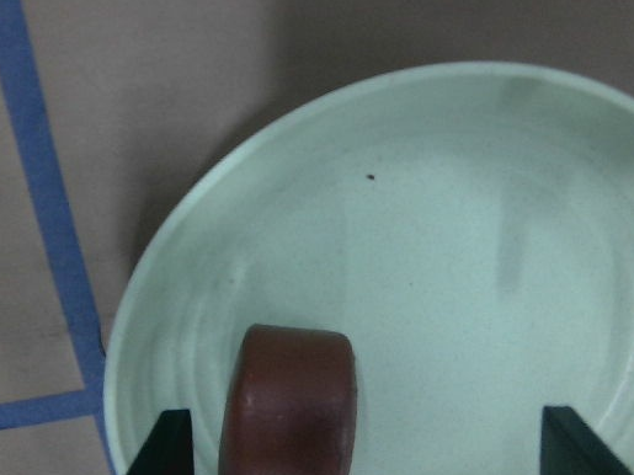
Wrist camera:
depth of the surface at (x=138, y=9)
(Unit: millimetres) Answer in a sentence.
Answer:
Its depth is about 150 mm.
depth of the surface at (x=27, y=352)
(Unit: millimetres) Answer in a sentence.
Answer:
Its depth is about 182 mm.
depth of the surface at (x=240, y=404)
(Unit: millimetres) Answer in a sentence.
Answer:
Its depth is about 154 mm.
